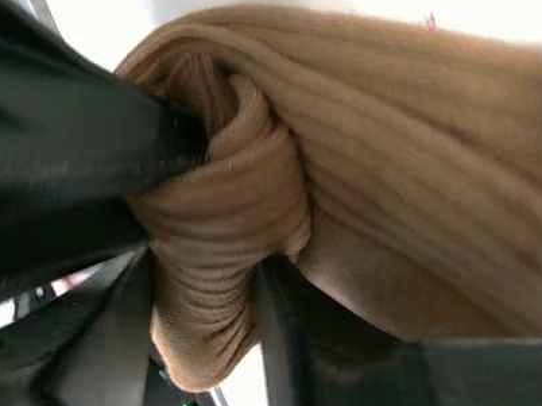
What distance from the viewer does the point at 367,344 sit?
0.077m

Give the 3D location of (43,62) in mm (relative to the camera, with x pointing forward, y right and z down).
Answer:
(83, -37, -23)

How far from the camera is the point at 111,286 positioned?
0.103 metres

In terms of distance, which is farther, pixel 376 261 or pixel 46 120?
pixel 376 261

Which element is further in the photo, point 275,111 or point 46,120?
point 275,111

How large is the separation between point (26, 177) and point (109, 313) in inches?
1.28

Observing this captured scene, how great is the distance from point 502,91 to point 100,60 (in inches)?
5.71

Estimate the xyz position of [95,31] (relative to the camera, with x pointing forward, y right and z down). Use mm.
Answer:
(169, -59, -57)

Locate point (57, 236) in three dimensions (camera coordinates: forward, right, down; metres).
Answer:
(0.093, -0.038, 0.006)

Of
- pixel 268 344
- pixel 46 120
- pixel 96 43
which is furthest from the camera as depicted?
pixel 96 43

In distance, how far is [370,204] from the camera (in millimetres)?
102

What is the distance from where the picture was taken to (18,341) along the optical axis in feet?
0.244

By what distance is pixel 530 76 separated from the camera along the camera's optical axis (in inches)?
2.80

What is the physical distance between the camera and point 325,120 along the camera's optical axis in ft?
0.311

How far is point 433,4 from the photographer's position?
0.076m

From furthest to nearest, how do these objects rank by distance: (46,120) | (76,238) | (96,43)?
(96,43) → (76,238) → (46,120)

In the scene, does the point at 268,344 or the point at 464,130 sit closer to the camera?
the point at 464,130

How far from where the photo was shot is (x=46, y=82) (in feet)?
0.264

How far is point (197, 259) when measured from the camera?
0.108 metres

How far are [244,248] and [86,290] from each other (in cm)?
3.2

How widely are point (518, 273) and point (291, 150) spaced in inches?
1.74

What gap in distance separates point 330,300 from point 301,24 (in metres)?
0.050

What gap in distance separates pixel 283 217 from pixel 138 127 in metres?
0.036
